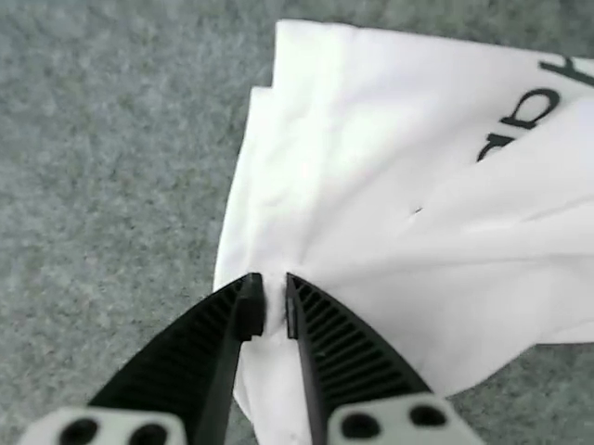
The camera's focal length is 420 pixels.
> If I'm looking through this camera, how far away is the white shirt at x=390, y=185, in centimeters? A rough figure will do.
about 12 centimeters
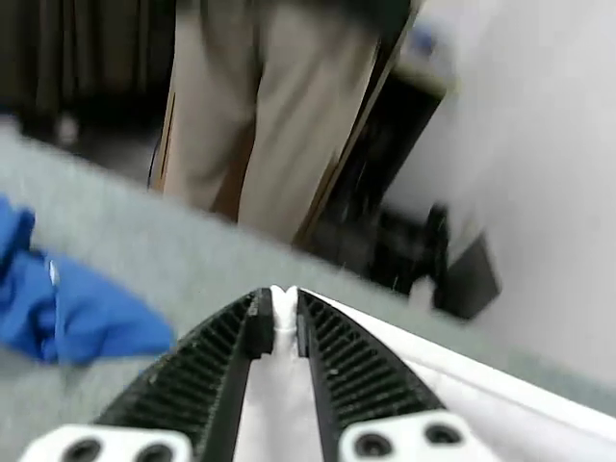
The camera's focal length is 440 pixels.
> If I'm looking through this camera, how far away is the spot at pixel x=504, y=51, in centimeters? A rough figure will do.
about 115 centimeters
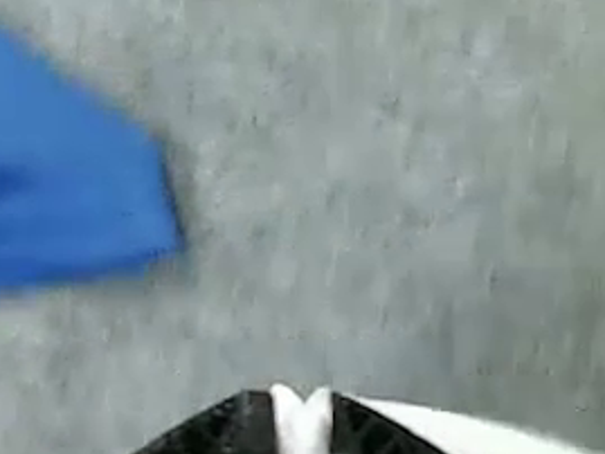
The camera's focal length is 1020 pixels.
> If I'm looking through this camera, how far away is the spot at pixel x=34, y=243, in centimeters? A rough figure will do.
about 22 centimeters
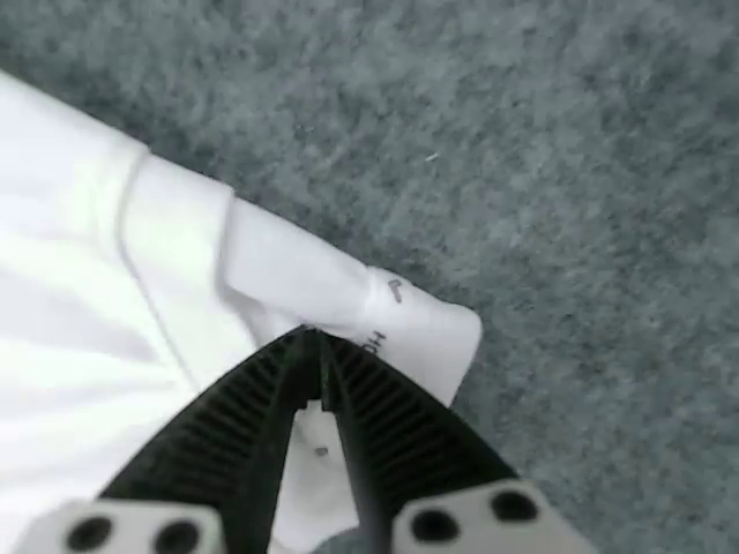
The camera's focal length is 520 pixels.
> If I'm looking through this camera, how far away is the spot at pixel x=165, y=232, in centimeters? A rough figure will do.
about 11 centimeters
